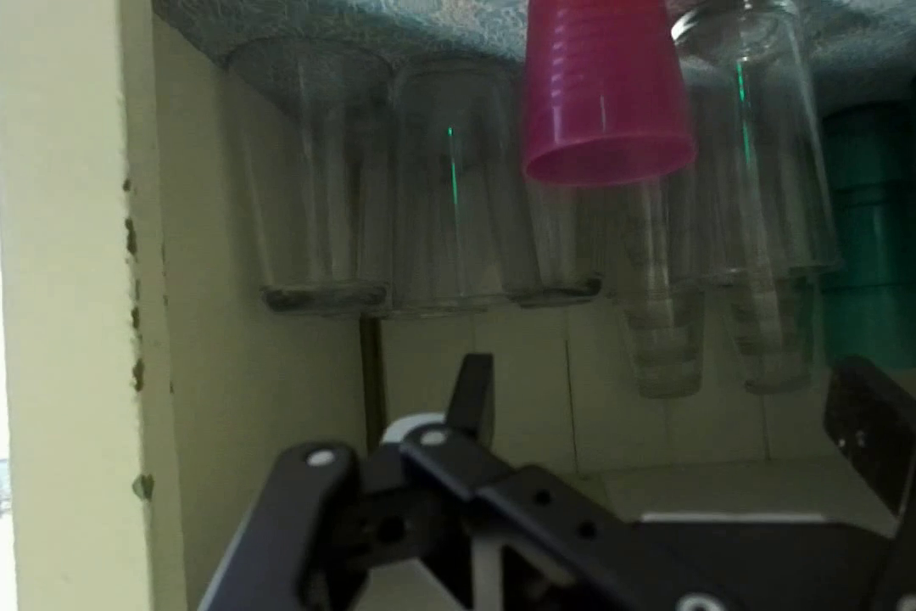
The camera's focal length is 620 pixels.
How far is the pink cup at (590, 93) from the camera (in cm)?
25.7
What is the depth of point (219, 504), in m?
0.278
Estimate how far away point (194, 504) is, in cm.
25.6
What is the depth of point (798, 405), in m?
0.516
